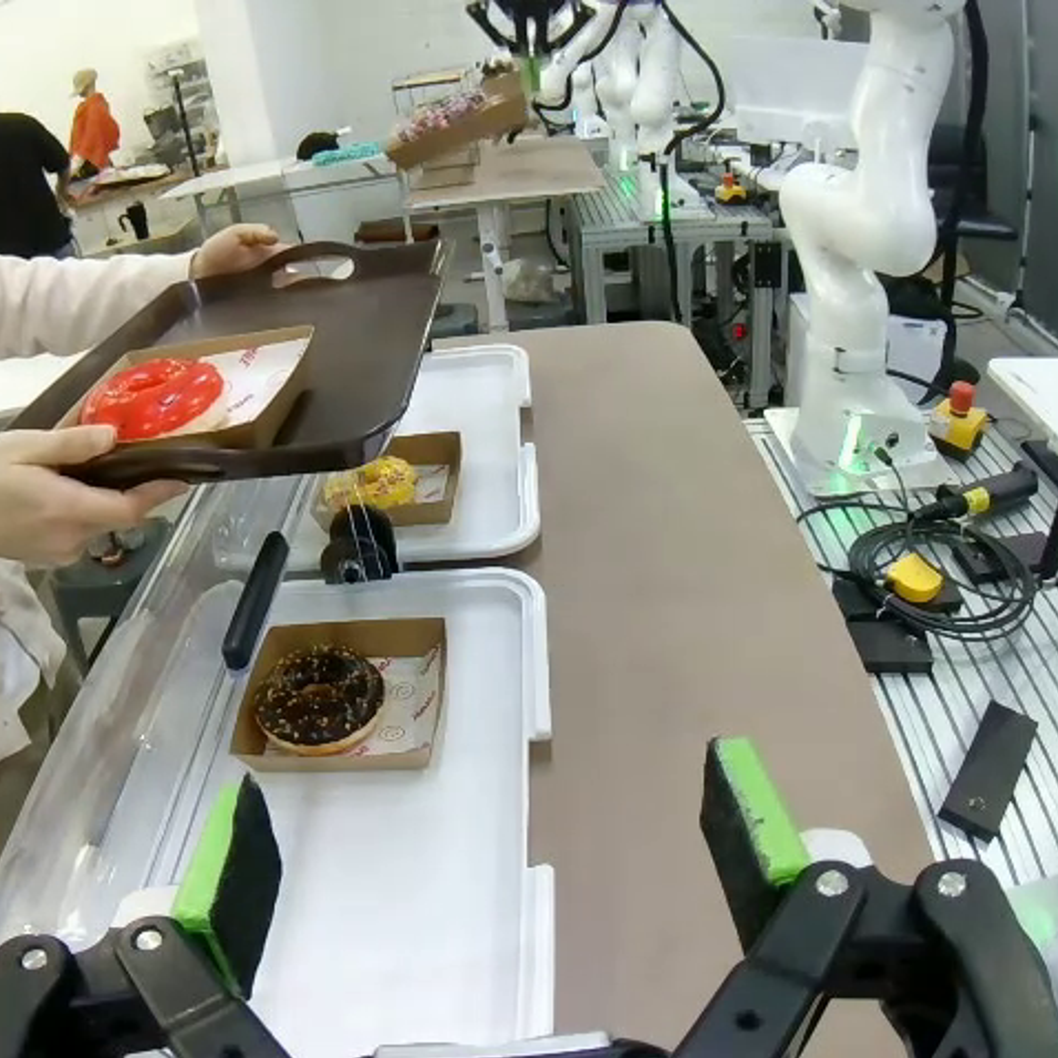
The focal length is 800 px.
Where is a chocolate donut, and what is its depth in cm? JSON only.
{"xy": [317, 693], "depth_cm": 56.0}
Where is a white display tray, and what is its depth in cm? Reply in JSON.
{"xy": [392, 886], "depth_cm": 45.2}
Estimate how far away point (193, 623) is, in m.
0.681
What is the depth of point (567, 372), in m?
0.980
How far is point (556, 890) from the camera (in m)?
0.440
